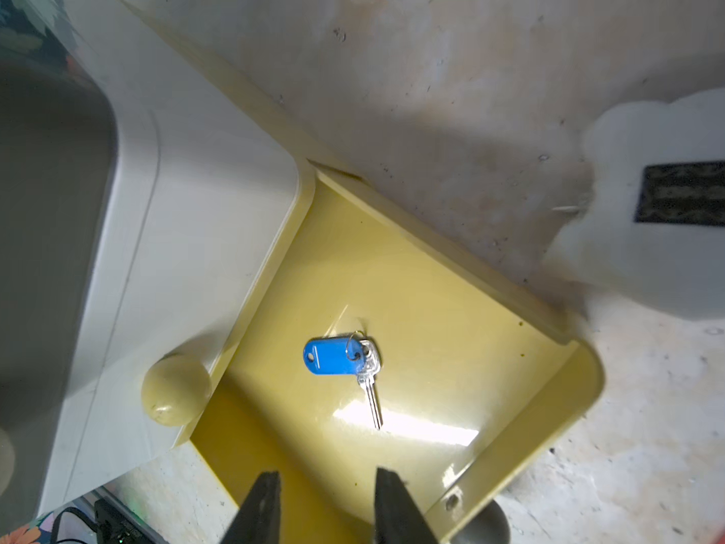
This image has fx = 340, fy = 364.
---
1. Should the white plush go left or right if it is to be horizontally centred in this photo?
left
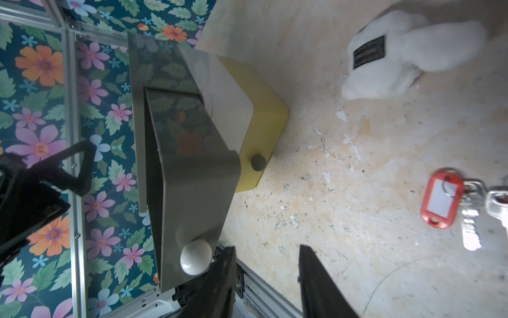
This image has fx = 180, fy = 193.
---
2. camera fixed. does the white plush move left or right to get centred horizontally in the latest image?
left
